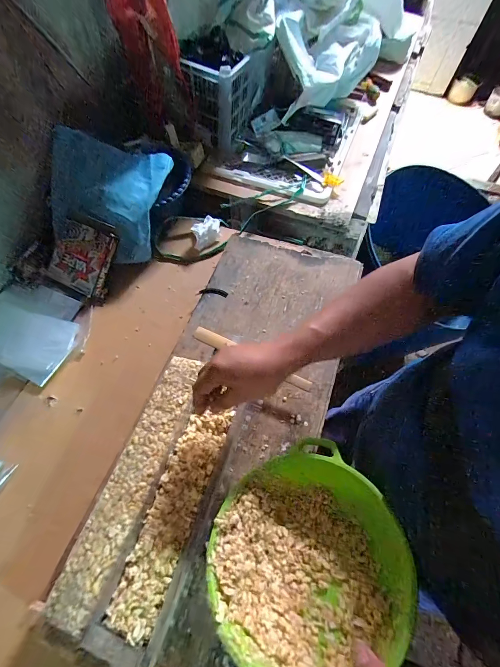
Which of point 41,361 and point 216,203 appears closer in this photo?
point 41,361

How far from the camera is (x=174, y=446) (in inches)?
17.57

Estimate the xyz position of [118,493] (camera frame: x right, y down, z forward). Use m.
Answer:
(-0.188, 0.229, 0.422)

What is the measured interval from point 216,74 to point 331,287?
519mm

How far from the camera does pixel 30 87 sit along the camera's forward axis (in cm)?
54.9

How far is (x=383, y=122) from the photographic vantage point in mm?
944

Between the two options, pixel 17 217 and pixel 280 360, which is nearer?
pixel 280 360

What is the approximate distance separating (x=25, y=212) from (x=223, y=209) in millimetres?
436

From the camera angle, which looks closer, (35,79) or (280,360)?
(280,360)

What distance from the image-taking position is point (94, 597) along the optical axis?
14.62 inches

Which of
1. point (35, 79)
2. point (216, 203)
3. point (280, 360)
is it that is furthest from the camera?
point (216, 203)

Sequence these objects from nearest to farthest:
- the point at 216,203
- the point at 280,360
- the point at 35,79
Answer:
1. the point at 280,360
2. the point at 35,79
3. the point at 216,203

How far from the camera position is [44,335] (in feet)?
1.96

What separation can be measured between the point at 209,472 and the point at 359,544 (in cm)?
21.3

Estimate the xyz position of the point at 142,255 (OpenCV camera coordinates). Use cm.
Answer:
(-23.7, -17.2, 65.4)

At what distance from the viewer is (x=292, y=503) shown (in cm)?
41.3

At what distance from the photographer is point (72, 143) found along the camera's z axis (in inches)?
24.01

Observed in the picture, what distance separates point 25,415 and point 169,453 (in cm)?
30.2

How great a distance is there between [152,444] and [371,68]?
1209mm

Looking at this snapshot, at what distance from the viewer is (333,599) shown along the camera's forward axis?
1.107ft

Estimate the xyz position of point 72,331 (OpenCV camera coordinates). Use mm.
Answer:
(-362, -5, 602)

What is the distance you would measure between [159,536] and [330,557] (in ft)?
0.72

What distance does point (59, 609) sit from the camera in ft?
1.21
